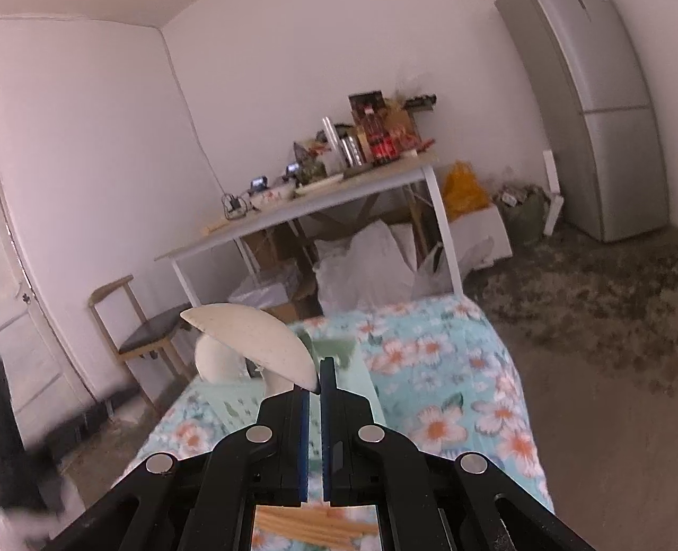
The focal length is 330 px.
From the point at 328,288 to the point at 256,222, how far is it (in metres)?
0.50

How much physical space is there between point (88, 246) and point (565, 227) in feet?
9.50

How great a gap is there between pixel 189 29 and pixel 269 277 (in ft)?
7.69

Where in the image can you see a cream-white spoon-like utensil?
(253,337)

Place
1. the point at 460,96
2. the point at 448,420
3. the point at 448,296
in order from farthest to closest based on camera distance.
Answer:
the point at 460,96
the point at 448,296
the point at 448,420

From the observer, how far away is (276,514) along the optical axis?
0.26 metres

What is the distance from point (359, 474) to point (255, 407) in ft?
0.87

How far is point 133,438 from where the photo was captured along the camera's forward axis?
123.1cm

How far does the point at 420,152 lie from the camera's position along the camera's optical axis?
1.39 m

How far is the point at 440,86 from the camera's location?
176.1 cm

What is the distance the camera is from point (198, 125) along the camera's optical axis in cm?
230.1

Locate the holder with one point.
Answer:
[337,353]

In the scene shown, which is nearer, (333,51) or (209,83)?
(333,51)

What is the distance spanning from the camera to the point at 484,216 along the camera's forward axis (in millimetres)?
1621

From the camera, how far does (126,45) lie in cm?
166.3

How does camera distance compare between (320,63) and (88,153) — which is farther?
(320,63)

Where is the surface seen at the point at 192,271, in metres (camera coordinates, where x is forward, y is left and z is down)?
(2.057, 0.994, -0.036)

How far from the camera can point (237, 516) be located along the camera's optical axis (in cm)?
4.8

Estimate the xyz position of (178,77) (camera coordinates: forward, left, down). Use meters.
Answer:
(2.156, 1.326, -1.717)
